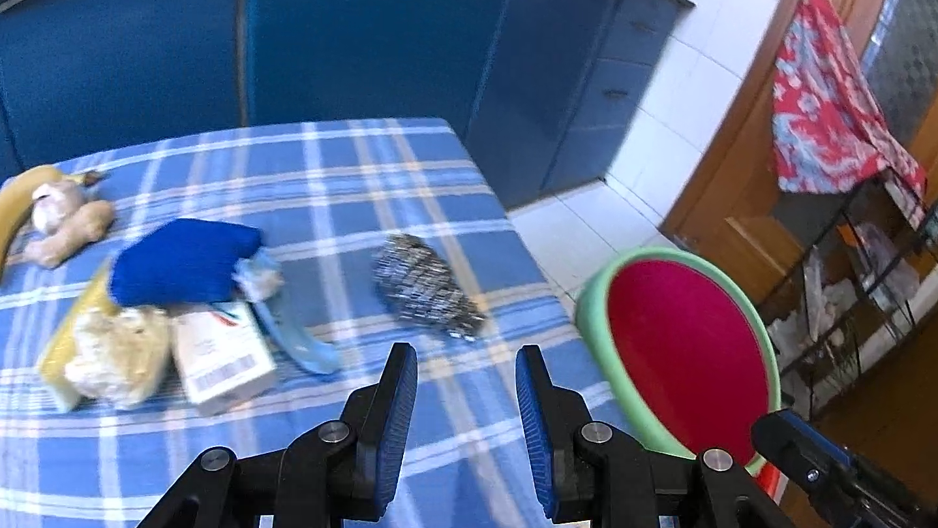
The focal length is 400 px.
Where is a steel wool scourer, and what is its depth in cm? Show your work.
Location: (427, 286)
Opposite edges: (381, 249), (472, 341)
Size in pixels = √((472 − 381)² + (341 − 249)²) = 129 px
Real size ≈ 7.6 cm
Distance from the camera = focal length × real size ÷ size in pixels = 400 × 7.6 ÷ 129 = 23.6 cm
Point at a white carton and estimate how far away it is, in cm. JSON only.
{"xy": [220, 359], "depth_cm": 17.1}
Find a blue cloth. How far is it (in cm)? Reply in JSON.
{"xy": [182, 270], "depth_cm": 16.9}
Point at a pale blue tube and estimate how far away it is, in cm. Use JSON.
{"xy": [297, 339], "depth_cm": 19.8}
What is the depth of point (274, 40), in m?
0.465
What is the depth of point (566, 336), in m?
0.258
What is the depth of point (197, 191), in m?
0.269
